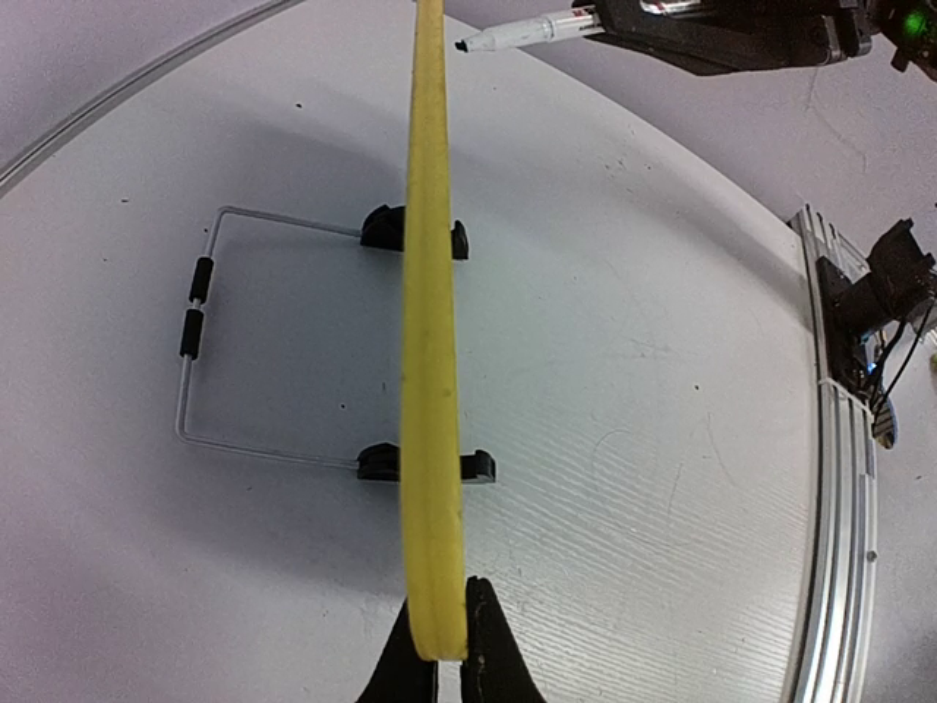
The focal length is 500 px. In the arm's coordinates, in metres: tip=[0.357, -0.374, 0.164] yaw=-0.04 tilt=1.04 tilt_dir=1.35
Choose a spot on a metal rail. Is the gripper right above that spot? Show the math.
Metal rail: pixel (838, 484)
Spot straight below the gripper: (364, 609)
Error right in the image: about 0.410 m
Error up in the image: about 0.074 m
Image right, in the arm's axes = (cos(yaw), sin(yaw)) = (cos(-0.04), sin(-0.04)) = (0.999, -0.040)
Image up, in the arm's axes = (-sin(yaw), cos(yaw)) = (0.040, 0.999)
Move = error right * image right + error up * image up = 0.410 * (0.999, -0.040) + 0.074 * (0.040, 0.999) = (0.413, 0.058) m
Goal = tip + move = (0.357, -0.374) + (0.413, 0.058) = (0.770, -0.316) m
Distance to move = sqrt(0.413^2 + 0.058^2) = 0.417 m
Lined up (within 0.02 m)? 0.417 >= 0.02, so no
